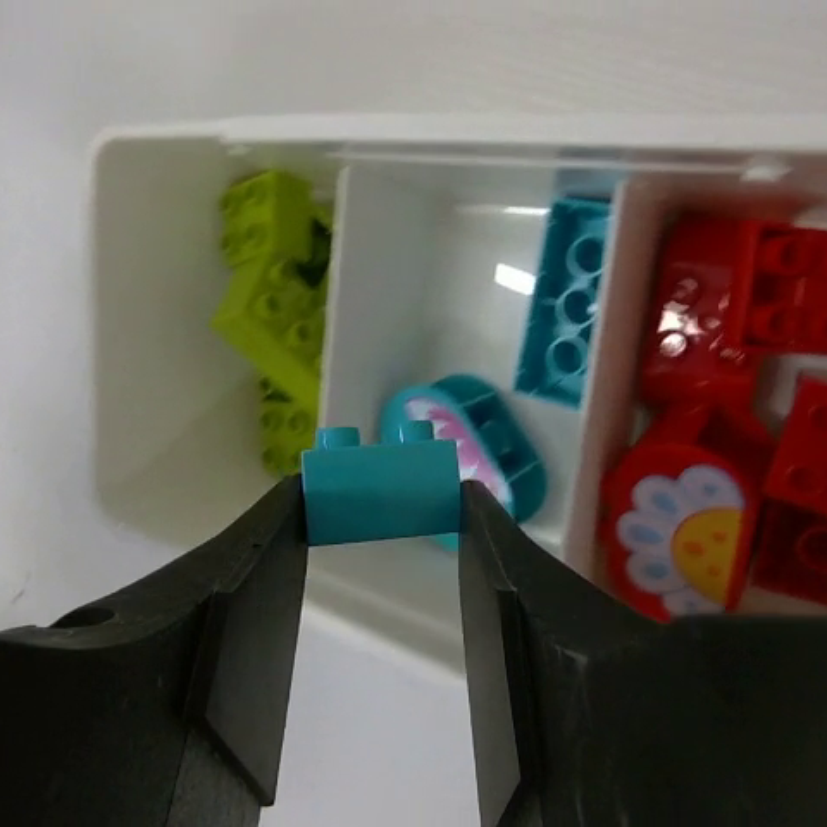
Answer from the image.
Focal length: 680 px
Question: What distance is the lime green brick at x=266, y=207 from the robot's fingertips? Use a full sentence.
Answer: The gap from the gripper tips to the lime green brick at x=266, y=207 is around 14.8 cm.

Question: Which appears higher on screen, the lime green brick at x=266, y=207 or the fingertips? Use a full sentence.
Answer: In the camera image, the lime green brick at x=266, y=207 appears higher than the fingertips.

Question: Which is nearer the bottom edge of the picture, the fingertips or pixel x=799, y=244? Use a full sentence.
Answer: The fingertips are closer to the bottom edge than pixel x=799, y=244.

